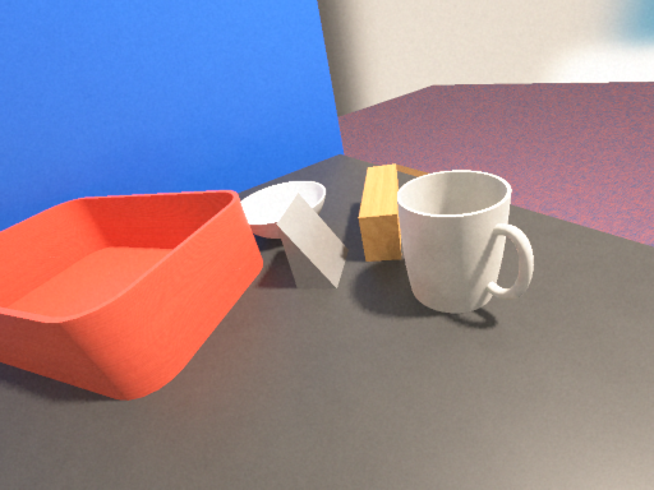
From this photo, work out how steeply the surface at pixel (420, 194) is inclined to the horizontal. 90 deg
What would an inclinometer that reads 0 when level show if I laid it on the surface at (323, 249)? 61 deg
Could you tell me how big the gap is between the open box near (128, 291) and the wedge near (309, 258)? 3 inches
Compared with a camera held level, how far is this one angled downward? 32 deg
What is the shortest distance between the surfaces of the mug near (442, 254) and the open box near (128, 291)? 8 inches
